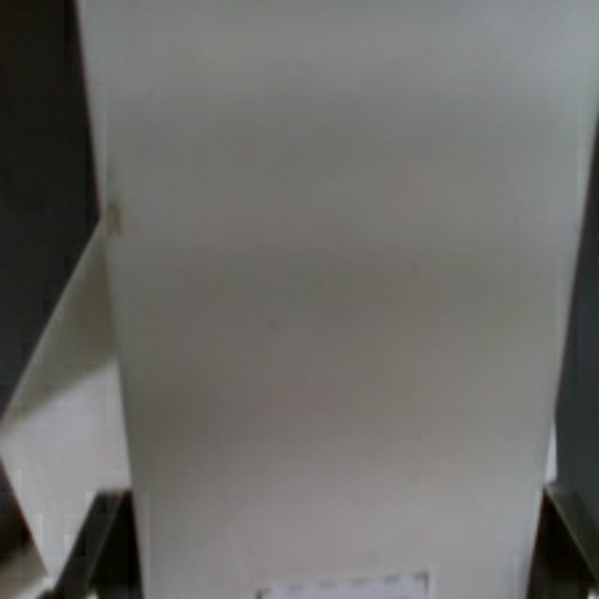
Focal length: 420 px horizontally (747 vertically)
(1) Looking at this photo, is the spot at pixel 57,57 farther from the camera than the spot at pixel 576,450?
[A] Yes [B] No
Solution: [B]
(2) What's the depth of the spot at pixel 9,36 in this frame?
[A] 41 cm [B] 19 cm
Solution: [B]
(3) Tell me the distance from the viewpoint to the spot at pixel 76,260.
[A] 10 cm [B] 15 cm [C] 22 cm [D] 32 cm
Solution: [C]
